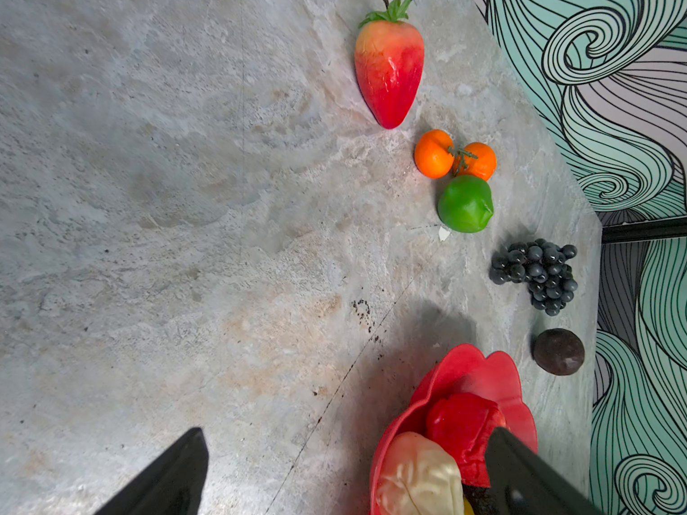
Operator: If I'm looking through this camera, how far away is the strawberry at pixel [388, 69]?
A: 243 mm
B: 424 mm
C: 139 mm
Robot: A: 243 mm
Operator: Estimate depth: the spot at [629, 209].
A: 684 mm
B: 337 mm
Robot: A: 684 mm
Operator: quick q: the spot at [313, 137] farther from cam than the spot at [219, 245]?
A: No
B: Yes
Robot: B: Yes
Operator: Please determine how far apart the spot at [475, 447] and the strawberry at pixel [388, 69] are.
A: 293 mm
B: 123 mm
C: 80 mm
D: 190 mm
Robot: A: 293 mm
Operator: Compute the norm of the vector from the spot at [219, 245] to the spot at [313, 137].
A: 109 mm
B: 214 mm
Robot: A: 109 mm
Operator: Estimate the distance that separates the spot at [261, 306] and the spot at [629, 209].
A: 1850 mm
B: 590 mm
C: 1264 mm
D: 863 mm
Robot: D: 863 mm
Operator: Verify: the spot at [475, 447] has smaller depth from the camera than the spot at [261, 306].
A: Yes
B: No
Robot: B: No
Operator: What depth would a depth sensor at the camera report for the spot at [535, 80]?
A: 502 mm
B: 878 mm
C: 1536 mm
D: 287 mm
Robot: A: 502 mm
